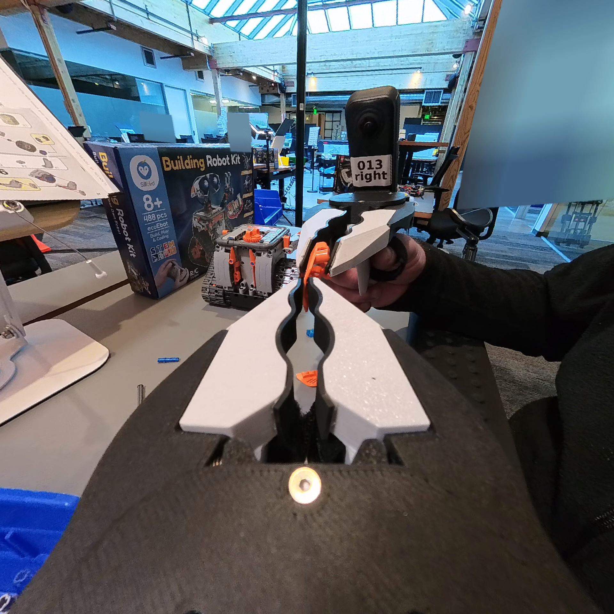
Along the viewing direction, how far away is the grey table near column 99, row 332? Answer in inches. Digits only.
14.2
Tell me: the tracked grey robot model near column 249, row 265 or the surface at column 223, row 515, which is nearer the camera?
surface at column 223, row 515
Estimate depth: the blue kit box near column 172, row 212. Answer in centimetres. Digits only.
41.7
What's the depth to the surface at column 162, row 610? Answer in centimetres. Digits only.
3.6
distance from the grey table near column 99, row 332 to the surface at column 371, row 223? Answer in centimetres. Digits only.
39.2
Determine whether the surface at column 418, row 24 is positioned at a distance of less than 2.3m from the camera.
no
